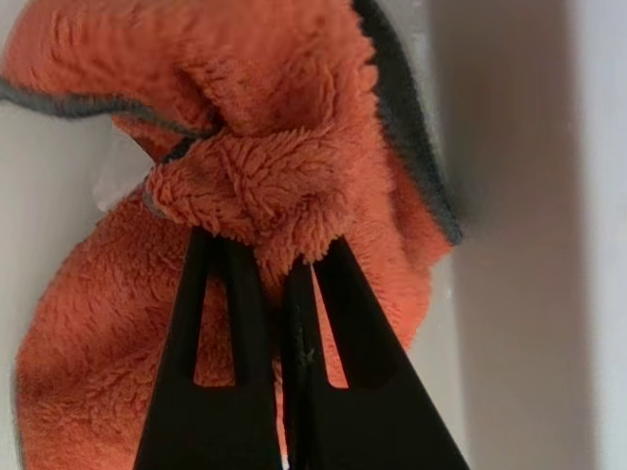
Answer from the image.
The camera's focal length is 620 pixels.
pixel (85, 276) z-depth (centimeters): 13.4
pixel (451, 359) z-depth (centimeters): 21.2
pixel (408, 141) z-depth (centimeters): 16.8
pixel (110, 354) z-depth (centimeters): 13.5
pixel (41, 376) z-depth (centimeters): 14.0
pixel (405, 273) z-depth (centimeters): 15.1
